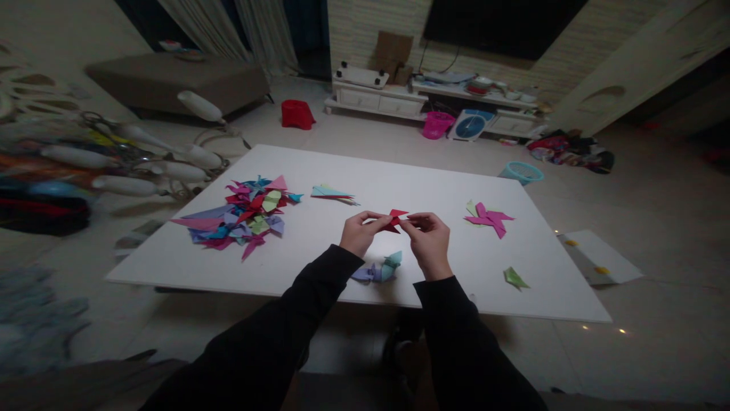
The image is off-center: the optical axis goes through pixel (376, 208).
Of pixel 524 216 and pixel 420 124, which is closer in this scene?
pixel 524 216

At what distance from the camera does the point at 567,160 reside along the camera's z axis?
1909 mm

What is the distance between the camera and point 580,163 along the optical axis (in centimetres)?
188.0

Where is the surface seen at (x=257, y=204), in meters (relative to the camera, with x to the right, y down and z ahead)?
(-0.326, -0.015, 0.483)

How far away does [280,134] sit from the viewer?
5.167 ft

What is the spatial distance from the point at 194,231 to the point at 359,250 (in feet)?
1.551

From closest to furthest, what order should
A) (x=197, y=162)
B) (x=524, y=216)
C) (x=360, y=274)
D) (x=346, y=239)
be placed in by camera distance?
1. (x=346, y=239)
2. (x=360, y=274)
3. (x=524, y=216)
4. (x=197, y=162)

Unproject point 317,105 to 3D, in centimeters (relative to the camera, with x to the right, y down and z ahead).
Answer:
(-60.5, -140.4, 181.5)

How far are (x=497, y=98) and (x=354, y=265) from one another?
217.9 cm

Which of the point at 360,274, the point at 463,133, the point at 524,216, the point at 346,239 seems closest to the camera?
the point at 346,239

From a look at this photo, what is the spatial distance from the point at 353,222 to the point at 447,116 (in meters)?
2.013

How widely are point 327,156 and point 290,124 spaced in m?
1.299

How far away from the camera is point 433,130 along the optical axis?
1763 millimetres

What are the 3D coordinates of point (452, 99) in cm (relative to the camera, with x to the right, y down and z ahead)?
(70.7, -133.2, 163.1)

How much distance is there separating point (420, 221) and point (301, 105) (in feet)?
5.901

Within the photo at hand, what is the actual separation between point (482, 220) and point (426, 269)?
0.456 m

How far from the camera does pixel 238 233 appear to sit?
44.8 centimetres

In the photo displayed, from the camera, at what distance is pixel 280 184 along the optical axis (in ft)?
1.856

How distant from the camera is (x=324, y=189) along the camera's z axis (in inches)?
23.87

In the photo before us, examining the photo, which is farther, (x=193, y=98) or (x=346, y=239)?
(x=193, y=98)

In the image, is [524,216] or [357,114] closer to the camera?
[524,216]

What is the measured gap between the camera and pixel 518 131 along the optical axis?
1.842 metres

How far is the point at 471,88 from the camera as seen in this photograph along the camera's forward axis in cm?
151.3
